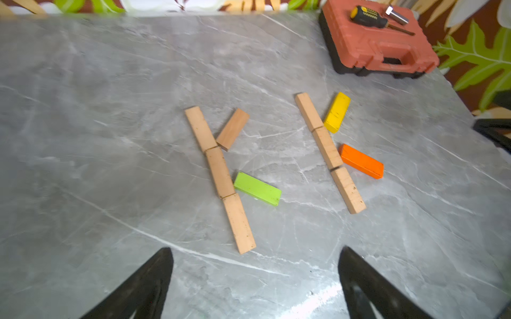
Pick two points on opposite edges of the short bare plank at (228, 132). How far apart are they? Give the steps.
Real span ~ 7.5 cm
Edges: (220, 146), (243, 111)
Span in pixels = sqrt((243 - 220)**2 + (146 - 111)**2) = 42 px
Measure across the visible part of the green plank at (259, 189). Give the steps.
Real span ~ 7.7 cm
Edges: (235, 178), (279, 199)
Span in pixels = sqrt((279 - 235)**2 + (199 - 178)**2) = 49 px
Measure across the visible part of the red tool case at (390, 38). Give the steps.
Real span ~ 27.2 cm
Edges: (323, 35), (428, 41)
Span in pixels = sqrt((428 - 323)**2 + (41 - 35)**2) = 105 px
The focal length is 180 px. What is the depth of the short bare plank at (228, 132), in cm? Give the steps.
Depth = focal length * real span / span in pixels = 180 * 7.5 / 42 = 32.1 cm
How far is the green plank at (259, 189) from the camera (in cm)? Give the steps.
Depth = focal length * real span / span in pixels = 180 * 7.7 / 49 = 28.3 cm
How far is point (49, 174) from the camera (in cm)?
23.9
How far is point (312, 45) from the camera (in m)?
0.44
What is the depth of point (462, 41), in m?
0.53
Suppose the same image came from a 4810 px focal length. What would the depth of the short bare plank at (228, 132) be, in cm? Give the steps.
Depth = focal length * real span / span in pixels = 4810 * 7.5 / 42 = 858.9 cm
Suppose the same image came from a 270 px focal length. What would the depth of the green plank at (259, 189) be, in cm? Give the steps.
Depth = focal length * real span / span in pixels = 270 * 7.7 / 49 = 42.4 cm
